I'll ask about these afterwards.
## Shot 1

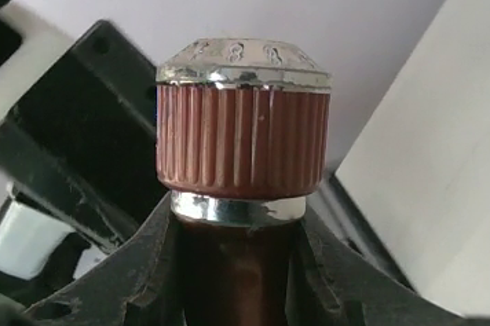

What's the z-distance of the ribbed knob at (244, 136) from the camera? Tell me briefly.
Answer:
I'd say 109mm.
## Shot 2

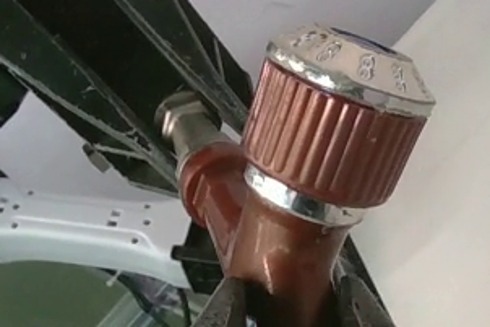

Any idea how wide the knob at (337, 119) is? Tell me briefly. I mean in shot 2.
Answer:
About 34mm.
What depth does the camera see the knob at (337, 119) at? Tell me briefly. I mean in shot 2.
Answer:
I'd say 123mm.
